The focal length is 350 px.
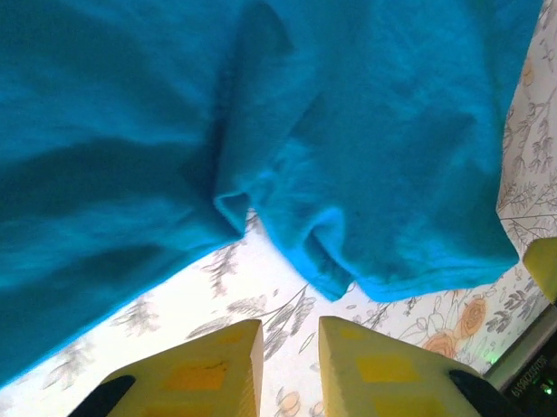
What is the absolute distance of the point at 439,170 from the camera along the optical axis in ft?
0.571

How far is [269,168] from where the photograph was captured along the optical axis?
118mm

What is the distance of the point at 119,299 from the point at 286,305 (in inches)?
2.72

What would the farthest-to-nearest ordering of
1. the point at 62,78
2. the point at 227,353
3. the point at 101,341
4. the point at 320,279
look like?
the point at 320,279 > the point at 101,341 > the point at 62,78 > the point at 227,353

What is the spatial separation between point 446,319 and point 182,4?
218mm

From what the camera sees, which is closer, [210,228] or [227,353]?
[227,353]

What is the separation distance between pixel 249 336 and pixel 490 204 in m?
0.185

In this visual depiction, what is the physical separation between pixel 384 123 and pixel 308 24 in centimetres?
5.4

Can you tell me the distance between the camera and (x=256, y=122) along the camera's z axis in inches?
4.57

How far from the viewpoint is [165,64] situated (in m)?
0.111

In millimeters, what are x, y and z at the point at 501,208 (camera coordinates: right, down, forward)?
(145, 0, 225)

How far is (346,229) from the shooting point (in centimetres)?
13.9

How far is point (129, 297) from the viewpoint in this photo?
11.5cm

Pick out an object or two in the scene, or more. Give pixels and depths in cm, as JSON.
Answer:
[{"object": "t-shirt", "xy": [318, 260], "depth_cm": 14.1}]

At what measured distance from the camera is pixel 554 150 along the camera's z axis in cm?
24.7

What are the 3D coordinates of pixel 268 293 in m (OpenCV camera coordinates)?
(-0.004, 0.036, 0.148)

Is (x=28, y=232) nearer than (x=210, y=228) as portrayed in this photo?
Yes

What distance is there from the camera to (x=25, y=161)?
9.7 centimetres
